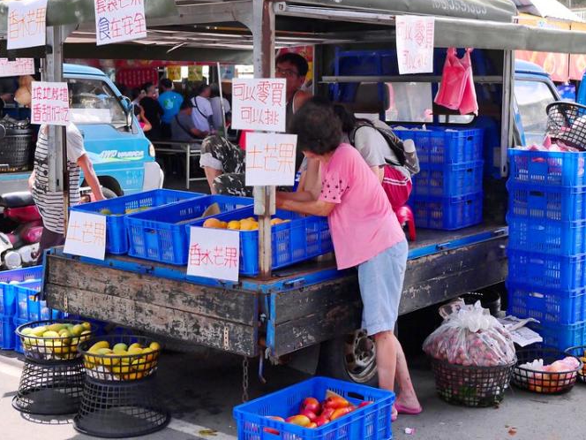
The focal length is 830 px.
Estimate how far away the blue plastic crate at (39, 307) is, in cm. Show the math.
Edge pixels: (15, 315), (66, 315)
Actual span ~ 36.9 cm
Span in the image = 66 - 15 = 51 px
Depth = focal length * actual span / span in the image = 830 * 36.9 / 51 = 600.5 cm
